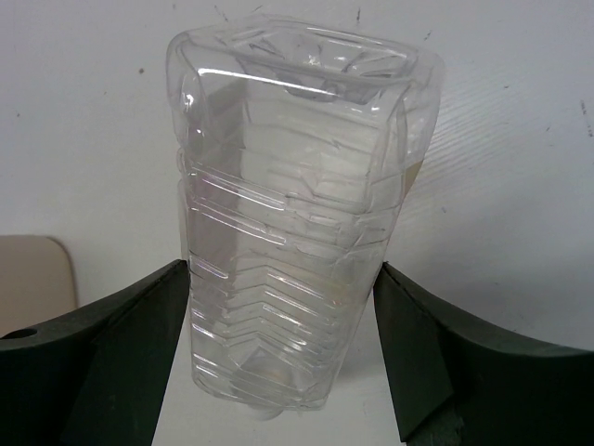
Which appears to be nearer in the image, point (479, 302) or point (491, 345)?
point (491, 345)

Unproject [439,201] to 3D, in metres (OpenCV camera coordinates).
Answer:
(0.111, -0.021, 0.284)

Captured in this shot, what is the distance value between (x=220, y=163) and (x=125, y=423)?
0.146 m

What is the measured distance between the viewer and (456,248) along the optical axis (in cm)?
28.1

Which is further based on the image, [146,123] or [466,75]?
[146,123]

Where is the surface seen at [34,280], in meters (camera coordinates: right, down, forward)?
(-0.288, 0.057, 0.394)

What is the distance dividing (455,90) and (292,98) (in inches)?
5.87

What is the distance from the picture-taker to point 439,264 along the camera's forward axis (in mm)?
286

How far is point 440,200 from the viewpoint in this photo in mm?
284

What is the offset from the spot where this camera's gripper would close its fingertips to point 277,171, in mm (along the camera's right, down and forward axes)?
(-4, -48, 54)

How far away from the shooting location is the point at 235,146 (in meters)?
0.208

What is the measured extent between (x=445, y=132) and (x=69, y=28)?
0.442 meters

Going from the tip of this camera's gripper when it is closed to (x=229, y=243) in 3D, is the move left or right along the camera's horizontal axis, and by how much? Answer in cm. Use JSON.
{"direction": "left", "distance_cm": 3.1}

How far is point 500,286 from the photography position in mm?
271

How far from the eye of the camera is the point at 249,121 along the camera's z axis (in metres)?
0.206

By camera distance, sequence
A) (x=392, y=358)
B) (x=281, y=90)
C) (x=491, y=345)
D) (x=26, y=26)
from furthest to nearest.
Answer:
(x=26, y=26) > (x=281, y=90) > (x=392, y=358) > (x=491, y=345)

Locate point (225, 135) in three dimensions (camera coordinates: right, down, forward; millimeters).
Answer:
(-41, -53, 208)

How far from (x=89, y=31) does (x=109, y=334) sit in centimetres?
45.9

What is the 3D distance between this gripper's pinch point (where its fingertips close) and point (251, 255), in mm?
54

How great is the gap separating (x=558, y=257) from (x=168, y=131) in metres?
0.365

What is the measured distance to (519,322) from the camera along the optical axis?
0.268 metres

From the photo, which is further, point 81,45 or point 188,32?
point 81,45

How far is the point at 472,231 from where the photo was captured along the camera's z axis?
276 millimetres

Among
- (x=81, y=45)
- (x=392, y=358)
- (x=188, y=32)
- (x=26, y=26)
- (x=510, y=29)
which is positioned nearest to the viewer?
(x=392, y=358)

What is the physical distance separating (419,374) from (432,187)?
0.217 meters

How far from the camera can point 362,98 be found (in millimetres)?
194

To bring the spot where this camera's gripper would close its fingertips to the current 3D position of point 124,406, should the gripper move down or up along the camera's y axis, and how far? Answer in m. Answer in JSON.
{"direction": "down", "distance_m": 0.029}
